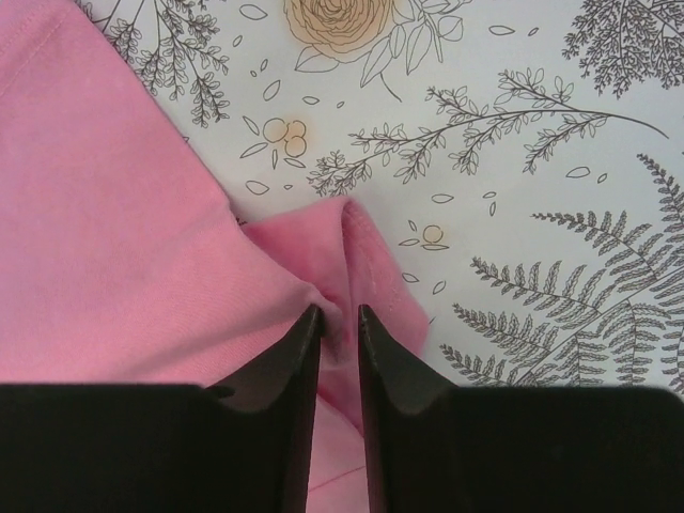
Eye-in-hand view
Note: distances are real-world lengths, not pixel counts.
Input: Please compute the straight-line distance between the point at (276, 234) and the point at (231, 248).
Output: 0.017 metres
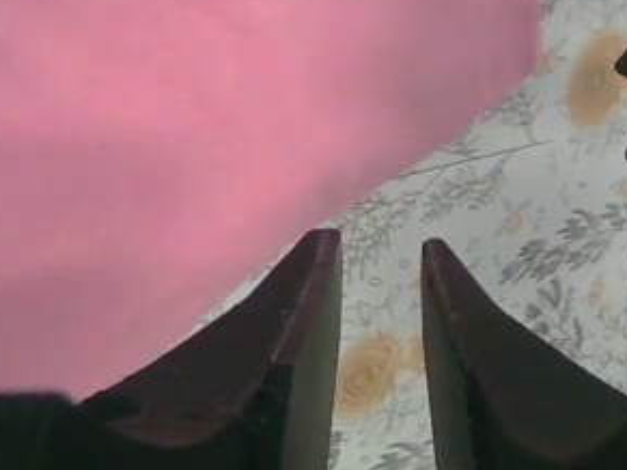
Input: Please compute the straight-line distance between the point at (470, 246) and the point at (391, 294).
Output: 0.045 metres
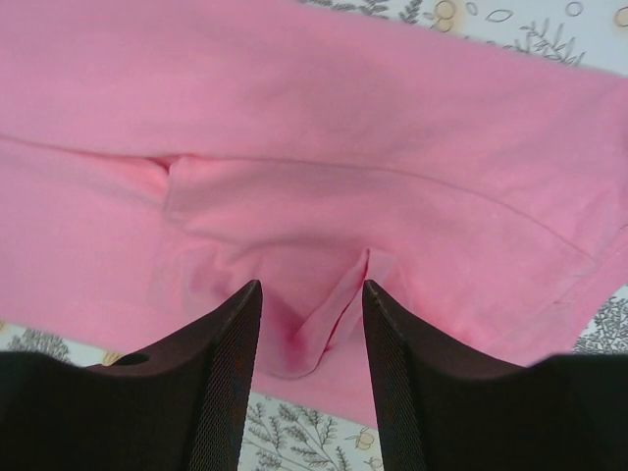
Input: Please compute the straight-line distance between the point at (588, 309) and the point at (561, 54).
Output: 0.130 metres
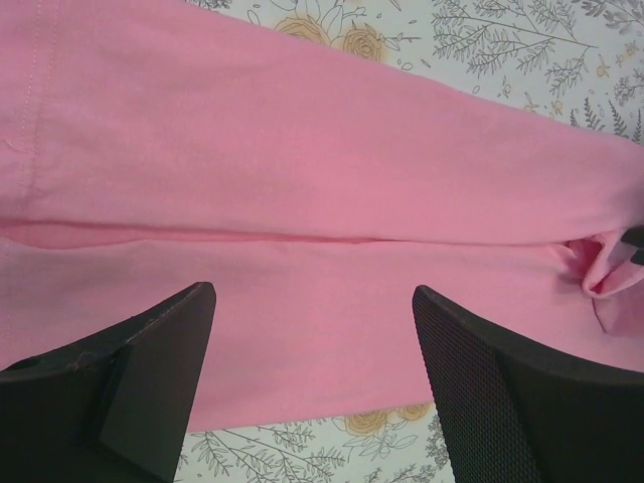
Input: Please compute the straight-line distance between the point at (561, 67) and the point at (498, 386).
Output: 0.322 metres
